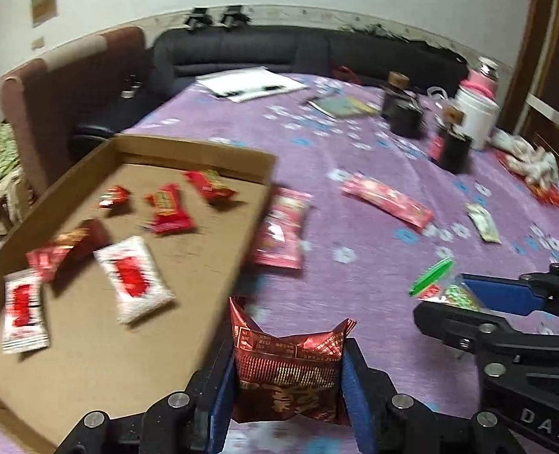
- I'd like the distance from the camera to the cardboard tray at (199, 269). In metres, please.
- about 0.213 m
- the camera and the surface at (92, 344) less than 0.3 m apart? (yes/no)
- yes
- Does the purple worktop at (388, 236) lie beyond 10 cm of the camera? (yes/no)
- yes
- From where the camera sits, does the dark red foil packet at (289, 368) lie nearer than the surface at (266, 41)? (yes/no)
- yes
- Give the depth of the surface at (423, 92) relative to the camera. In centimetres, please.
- about 132.1 cm
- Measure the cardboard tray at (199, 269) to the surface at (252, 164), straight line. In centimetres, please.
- about 12.9 cm
